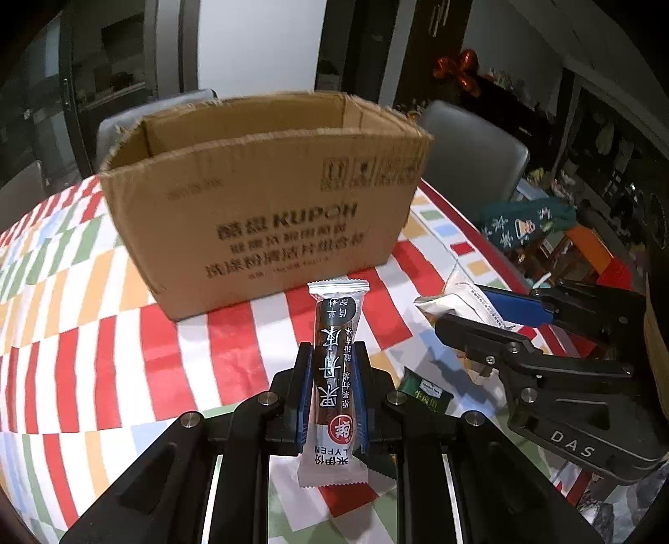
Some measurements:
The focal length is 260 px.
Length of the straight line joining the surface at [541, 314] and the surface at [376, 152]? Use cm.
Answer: approx. 14.3 centimeters
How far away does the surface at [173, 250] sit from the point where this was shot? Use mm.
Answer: approx. 145 millimeters
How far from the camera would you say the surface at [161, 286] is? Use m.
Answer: approx. 0.162 meters
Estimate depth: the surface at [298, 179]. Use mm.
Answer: approx. 148 millimeters
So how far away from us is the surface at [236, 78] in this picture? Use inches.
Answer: approx. 34.0 inches
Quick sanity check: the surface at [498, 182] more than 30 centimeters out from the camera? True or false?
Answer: true
